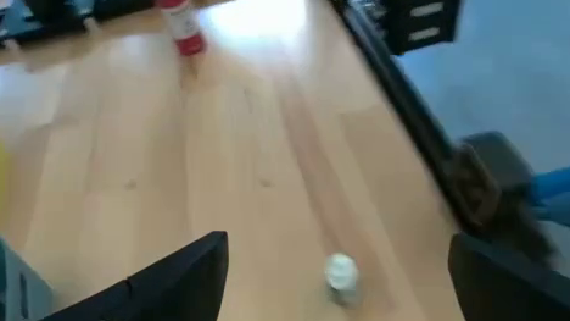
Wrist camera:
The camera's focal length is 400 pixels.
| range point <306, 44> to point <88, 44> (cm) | 28.9 |
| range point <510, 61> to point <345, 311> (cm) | 167.1 |
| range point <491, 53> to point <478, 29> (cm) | 17.8 |
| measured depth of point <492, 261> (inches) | 3.3 |
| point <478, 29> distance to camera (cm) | 174.9 |
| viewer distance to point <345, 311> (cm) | 24.7 |
